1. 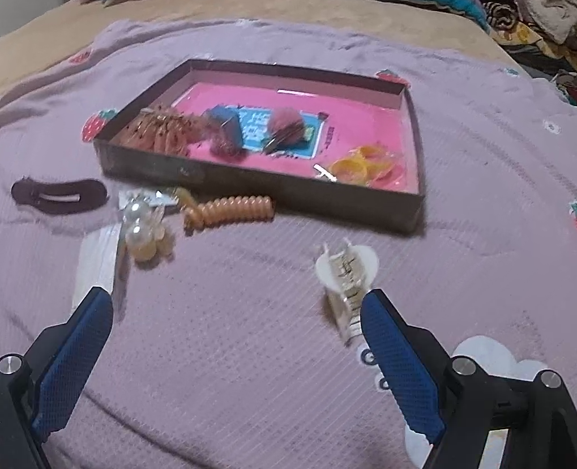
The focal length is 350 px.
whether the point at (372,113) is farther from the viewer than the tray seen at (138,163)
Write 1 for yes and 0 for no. 1
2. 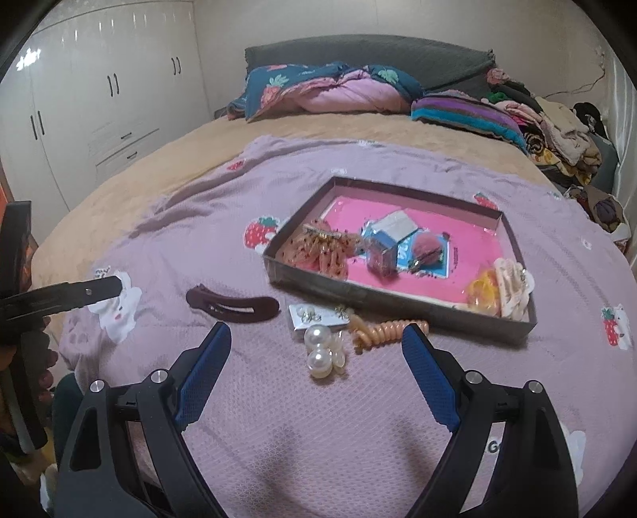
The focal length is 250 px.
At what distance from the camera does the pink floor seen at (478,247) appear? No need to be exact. roughly 30 cm
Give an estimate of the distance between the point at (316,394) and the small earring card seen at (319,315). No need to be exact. roughly 8 cm
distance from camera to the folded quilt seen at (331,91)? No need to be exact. roughly 105 cm
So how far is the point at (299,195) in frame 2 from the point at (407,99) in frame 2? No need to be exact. roughly 107 cm
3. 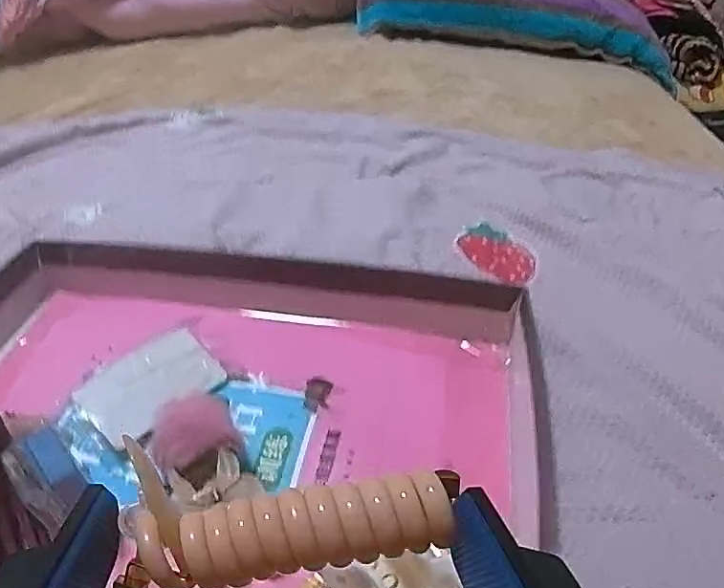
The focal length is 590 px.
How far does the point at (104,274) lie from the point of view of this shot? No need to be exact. roughly 34 cm
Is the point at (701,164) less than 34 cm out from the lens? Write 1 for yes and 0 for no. 0
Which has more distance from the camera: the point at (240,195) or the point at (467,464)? the point at (240,195)
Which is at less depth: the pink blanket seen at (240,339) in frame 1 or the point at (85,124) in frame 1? the pink blanket seen at (240,339) in frame 1
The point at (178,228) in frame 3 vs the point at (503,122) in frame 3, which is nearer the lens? the point at (178,228) in frame 3
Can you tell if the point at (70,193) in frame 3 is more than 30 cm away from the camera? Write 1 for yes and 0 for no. 1
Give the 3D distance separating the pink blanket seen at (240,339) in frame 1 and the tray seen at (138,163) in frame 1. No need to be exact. roughly 18 cm
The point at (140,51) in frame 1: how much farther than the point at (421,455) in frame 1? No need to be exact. roughly 36 cm
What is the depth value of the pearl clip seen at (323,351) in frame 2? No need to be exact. roughly 19 cm
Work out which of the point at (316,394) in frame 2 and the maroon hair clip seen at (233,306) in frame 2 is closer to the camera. the point at (316,394) in frame 2
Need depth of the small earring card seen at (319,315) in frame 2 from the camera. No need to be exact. roughly 24 cm
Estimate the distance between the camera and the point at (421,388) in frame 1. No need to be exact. roughly 8 cm
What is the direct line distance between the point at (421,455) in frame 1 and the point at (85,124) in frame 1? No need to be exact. roughly 48 cm
